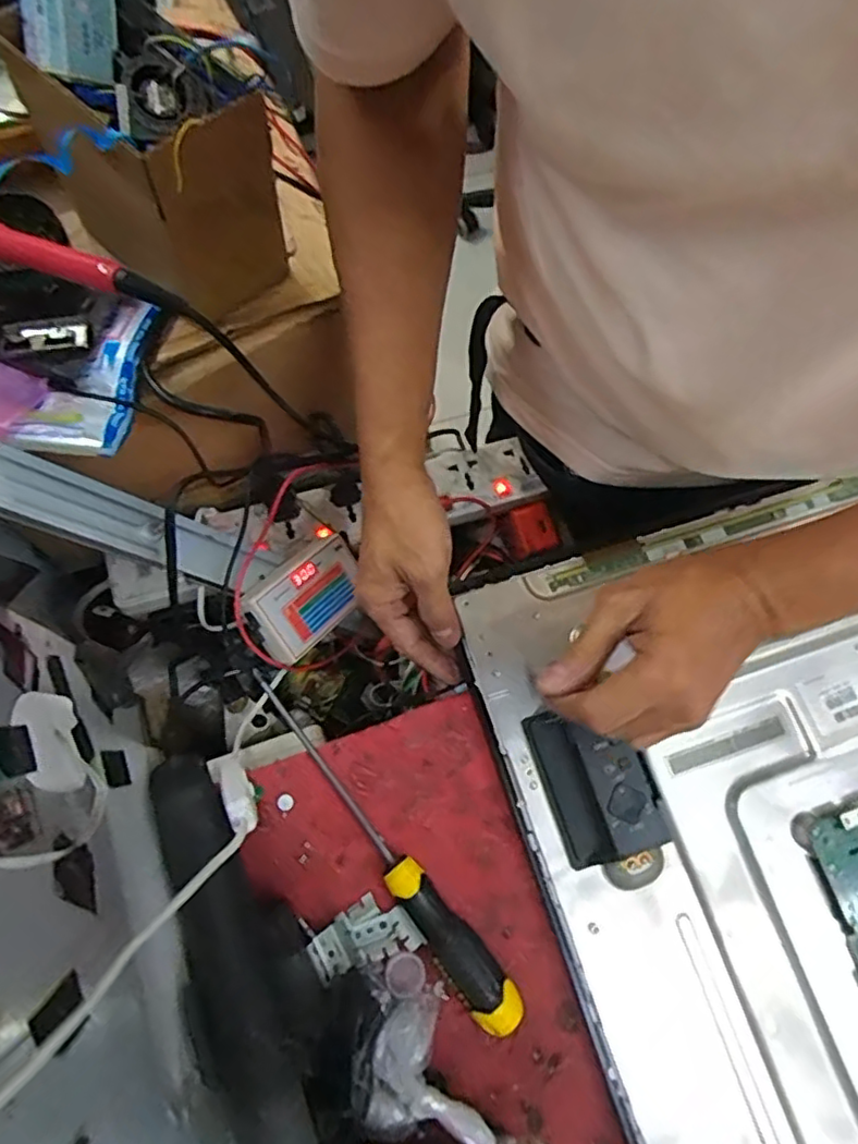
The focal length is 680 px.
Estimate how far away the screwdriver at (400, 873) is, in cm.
40.5
